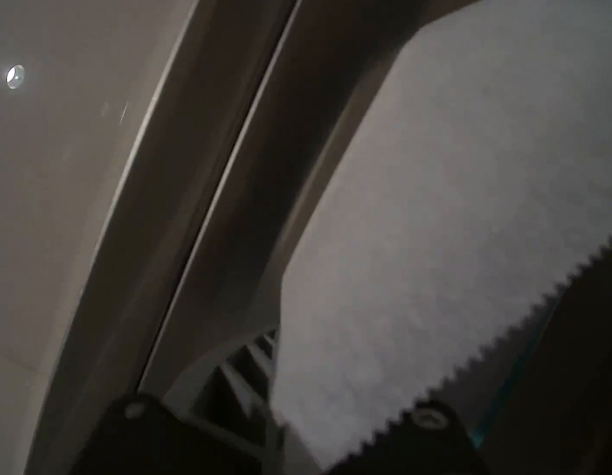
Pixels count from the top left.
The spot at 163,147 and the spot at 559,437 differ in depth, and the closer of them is the spot at 163,147.
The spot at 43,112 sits 10.5cm from the camera.
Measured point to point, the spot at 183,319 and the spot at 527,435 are 11.2cm apart.
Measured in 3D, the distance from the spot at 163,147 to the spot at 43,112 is 3.8cm.
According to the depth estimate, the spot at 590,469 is 13.6cm from the camera.
